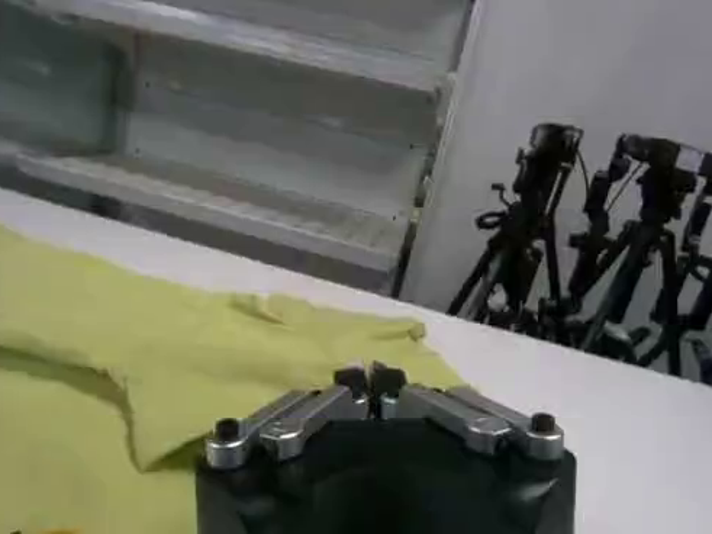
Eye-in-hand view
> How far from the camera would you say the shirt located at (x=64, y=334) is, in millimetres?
320 millimetres.
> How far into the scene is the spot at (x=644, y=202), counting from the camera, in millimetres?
1058 millimetres.
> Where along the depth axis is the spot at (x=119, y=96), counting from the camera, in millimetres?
1404 millimetres.
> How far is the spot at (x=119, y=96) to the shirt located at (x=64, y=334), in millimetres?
1308 millimetres.
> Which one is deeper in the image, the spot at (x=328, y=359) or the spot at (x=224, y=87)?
The spot at (x=224, y=87).
